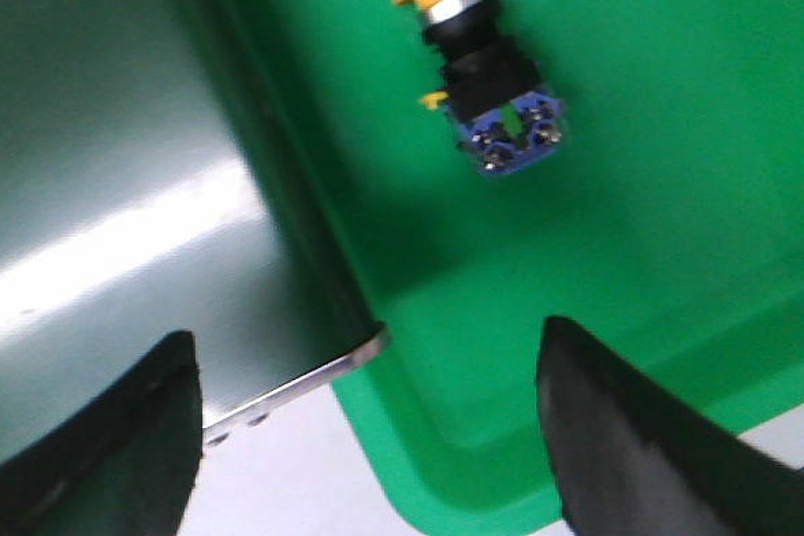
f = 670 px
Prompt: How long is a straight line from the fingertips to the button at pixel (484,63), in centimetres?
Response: It's 14.1 cm.

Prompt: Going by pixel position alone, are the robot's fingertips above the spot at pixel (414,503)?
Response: Yes.

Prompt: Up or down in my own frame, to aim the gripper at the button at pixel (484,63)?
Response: For pointing at the button at pixel (484,63), the required vertical shift in the gripper's frame is up.

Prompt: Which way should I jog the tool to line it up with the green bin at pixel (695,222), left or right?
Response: Right, as far as I can tell.

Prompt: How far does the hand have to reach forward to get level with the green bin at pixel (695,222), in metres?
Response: The green bin at pixel (695,222) is 0.137 m ahead.

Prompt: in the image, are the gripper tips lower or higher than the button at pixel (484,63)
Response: The gripper tips are lower in the image.

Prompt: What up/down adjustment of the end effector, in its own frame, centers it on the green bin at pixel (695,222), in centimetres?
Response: The gripper's vertical error to the green bin at pixel (695,222), expressed in its own frame, is 3.0 cm down.

